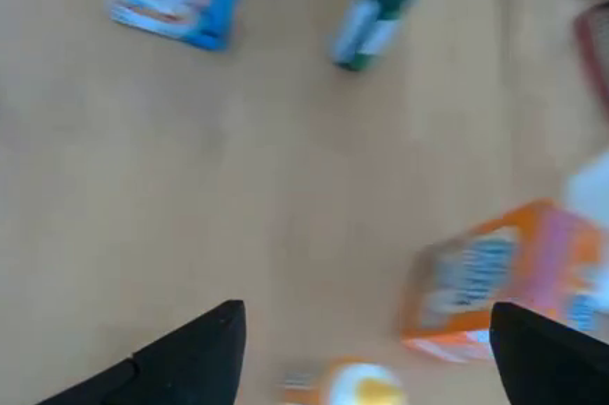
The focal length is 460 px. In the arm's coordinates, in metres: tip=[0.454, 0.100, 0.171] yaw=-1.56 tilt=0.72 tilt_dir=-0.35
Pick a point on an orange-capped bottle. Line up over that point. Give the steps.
Orange-capped bottle: at (354, 394)
Going straight down, the gripper lands at: (259, 362)
Error right in the image ≈ 0.026 m
Error up in the image ≈ -0.017 m
Image right, in the arm's axes = (cos(yaw), sin(yaw)) = (cos(-1.56), sin(-1.56)) = (0.011, -1.000)
Image up, in the arm's axes = (-sin(yaw), cos(yaw)) = (1.000, 0.011)
Move = error right × image right + error up × image up = 0.026 × (0.011, -1.000) + (-0.017) × (1.000, 0.011) = (-0.017, -0.026) m
Goal = tip + move = (0.454, 0.100) + (-0.017, -0.026) = (0.437, 0.074) m
Length of the move = √((-0.017)² + (-0.026)²) = 0.031 m
Already lined up (within 0.02 m)? 0.031 ≥ 0.02, so no
